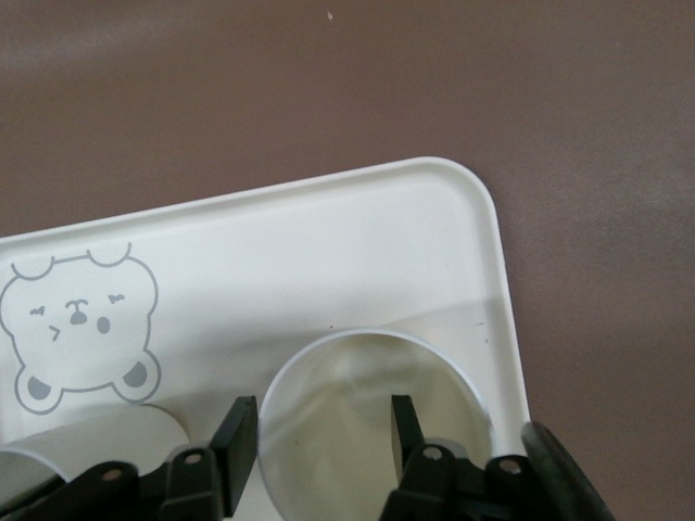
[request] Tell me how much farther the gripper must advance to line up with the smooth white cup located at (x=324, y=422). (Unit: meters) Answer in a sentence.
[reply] Along where the gripper points, the separation between its tips and the smooth white cup located at (x=324, y=422) is 0.022 meters.
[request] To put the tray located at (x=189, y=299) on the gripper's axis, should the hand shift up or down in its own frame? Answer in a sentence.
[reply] For pointing at the tray located at (x=189, y=299), the required vertical shift in the gripper frame is up.
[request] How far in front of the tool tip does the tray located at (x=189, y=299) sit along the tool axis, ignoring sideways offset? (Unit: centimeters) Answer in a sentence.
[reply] The approach-axis offset between the TCP and the tray located at (x=189, y=299) is 7.3 centimeters.
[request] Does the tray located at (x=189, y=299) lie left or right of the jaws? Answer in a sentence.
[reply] To reach the tray located at (x=189, y=299), the hand has to go left.
